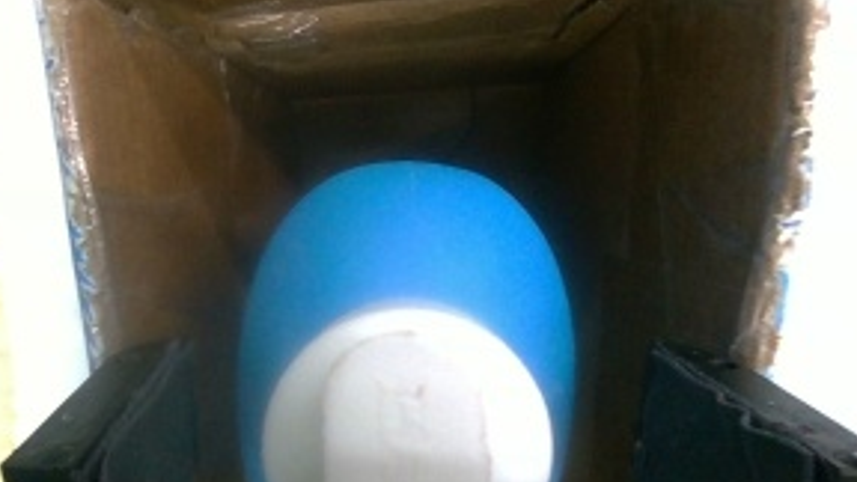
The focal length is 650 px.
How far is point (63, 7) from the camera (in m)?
0.091
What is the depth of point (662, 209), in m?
0.123
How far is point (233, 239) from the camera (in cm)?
16.2
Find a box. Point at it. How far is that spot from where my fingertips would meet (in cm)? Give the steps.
Where the fingertips would meet: at (403, 376), depth ≈ 11.4 cm
Box: at (608, 90), depth ≈ 15.3 cm
Ahead = object depth - fingertip depth = 15.3 - 11.4 = 3.9 cm
Right of the fingertips ≈ 5.2 cm
Down from the fingertips ≈ -6.5 cm
Total distance = √(ahead² + right² + down²) = √(3.9² + 5.2² + (-6.5)²) = 9.2 cm
